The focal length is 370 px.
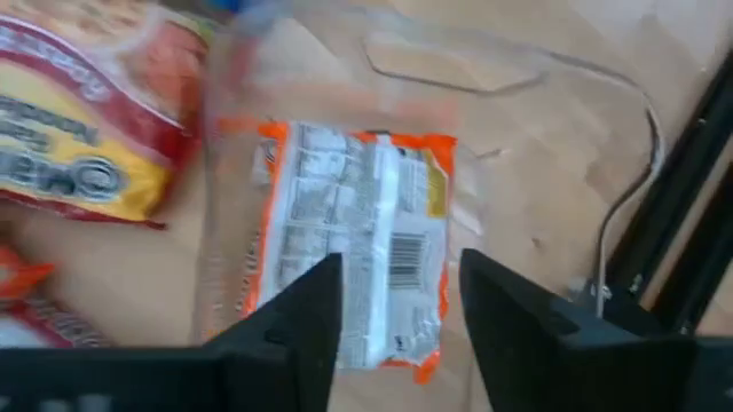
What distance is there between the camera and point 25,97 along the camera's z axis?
150 mm

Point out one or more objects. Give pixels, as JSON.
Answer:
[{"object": "clear tub", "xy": [229, 196]}, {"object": "orange packet", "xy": [348, 247]}]

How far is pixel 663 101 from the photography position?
277mm

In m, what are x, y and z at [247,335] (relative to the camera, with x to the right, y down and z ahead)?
(-0.019, 0.021, 0.060)

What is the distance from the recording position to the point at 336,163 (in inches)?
6.95

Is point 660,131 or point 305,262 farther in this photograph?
point 660,131

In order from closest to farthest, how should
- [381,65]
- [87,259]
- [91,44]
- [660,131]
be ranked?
[91,44]
[87,259]
[381,65]
[660,131]

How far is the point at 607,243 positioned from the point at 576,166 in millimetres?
60

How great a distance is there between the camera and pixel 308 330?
0.211 ft

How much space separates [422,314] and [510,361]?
11.1 cm

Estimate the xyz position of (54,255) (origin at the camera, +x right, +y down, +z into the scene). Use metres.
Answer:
(-0.156, 0.024, 0.183)

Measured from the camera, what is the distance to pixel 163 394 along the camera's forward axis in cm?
3.6

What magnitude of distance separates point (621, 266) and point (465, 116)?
15.3cm

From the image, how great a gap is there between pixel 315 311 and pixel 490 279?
4.1cm

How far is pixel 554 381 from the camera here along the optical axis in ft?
0.205

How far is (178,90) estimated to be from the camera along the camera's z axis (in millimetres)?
167

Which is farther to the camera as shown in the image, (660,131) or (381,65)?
(660,131)

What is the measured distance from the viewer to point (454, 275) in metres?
0.232
